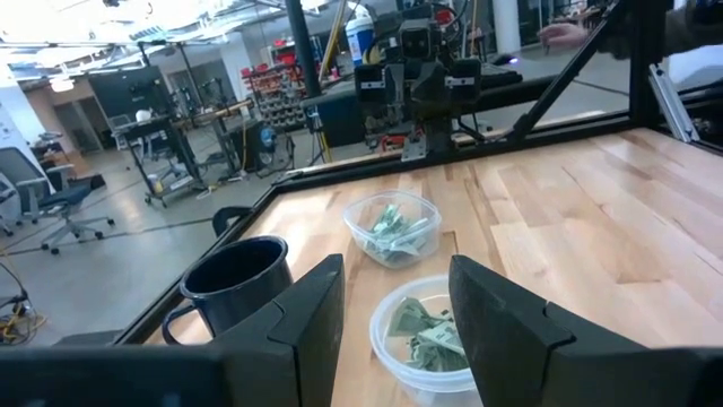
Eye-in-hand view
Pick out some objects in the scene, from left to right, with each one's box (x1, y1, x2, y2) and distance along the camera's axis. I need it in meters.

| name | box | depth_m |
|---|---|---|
| office chair | [0, 148, 115, 254] | 3.397 |
| black monitor | [88, 67, 173, 121] | 3.179 |
| office chair | [149, 135, 188, 182] | 3.459 |

